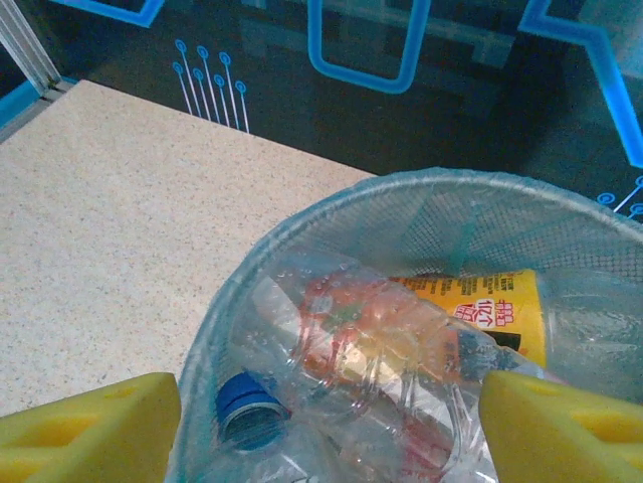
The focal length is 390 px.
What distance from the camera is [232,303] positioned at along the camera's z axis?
0.18 m

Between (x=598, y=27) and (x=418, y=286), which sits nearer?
(x=418, y=286)

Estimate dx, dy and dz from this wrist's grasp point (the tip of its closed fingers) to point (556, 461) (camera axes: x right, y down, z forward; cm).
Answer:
(3.7, 0.1, -2.8)

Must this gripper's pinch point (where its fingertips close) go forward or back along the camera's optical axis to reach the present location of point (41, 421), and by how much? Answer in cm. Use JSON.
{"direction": "back", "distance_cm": 2.4}

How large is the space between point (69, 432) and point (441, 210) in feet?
0.65

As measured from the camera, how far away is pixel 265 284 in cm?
19.4

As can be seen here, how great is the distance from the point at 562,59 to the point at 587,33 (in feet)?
0.09

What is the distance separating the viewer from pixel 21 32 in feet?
2.16

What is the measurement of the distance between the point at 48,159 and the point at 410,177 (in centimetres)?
62.2

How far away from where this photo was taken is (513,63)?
0.39m

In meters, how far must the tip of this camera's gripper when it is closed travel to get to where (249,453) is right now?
0.09

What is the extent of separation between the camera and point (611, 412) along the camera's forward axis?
70 mm

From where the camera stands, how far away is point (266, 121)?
0.60 m

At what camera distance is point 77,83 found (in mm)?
704

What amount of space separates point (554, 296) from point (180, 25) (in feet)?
1.83

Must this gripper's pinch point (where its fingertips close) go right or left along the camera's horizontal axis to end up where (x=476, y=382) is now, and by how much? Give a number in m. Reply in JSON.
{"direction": "right", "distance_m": 0.064}

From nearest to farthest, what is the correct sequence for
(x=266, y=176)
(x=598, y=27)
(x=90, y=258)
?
(x=598, y=27), (x=90, y=258), (x=266, y=176)

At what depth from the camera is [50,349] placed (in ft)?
1.47

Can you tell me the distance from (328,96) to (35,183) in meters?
0.45

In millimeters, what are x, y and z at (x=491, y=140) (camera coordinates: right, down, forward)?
(202, -125, 467)

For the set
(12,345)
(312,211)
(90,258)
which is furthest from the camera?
(90,258)

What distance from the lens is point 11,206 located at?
21.87 inches

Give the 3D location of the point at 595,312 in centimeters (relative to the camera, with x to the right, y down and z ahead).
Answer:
(13.1, 3.2, 18.7)

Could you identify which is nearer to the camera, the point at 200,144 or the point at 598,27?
the point at 598,27

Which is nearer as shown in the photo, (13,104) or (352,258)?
(352,258)

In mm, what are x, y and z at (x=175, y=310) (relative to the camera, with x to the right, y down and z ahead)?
(-179, 78, 475)

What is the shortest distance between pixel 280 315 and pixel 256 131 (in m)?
0.49
